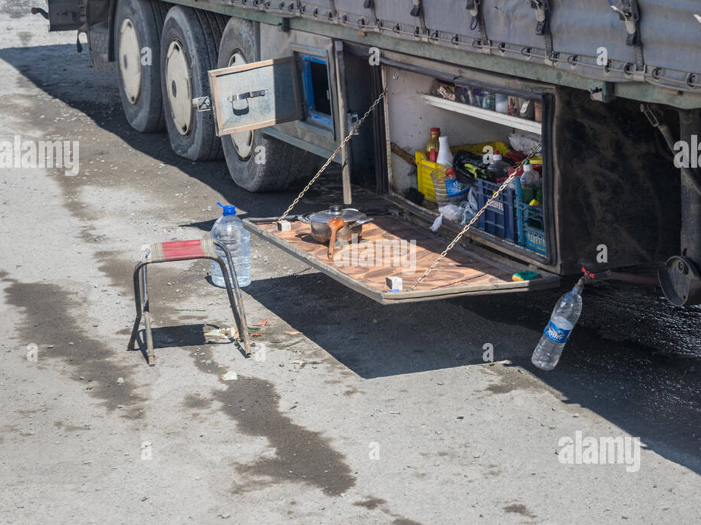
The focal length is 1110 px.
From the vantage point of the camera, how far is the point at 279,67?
31.3 feet

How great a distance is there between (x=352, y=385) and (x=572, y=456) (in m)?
1.57

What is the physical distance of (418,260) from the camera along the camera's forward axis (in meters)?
7.37

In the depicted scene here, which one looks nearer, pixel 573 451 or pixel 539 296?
pixel 573 451

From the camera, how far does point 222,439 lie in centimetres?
601

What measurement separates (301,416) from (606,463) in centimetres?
174

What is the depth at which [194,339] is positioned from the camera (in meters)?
7.56

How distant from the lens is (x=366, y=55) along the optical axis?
331 inches

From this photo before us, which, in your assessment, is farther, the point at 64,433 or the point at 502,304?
the point at 502,304

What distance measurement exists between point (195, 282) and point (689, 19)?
4877 mm

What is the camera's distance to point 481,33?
662cm

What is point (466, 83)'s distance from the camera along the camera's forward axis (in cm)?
699

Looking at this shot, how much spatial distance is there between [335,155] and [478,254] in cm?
195

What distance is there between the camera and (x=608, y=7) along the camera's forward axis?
549 centimetres

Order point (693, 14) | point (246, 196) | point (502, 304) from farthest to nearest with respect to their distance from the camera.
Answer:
point (246, 196)
point (502, 304)
point (693, 14)

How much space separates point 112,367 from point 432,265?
2.14 metres

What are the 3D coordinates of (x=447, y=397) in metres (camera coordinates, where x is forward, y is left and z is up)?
(6.39, -0.56, -0.78)

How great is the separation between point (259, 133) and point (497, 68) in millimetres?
4592

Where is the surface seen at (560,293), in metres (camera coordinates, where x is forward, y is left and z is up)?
(7.89, -1.50, -0.22)

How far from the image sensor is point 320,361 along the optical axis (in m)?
7.08

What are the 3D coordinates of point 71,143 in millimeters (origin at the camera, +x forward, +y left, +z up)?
(14162, 3512, 1506)

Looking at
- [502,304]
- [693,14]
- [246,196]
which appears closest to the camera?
[693,14]

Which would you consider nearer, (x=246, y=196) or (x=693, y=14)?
(x=693, y=14)
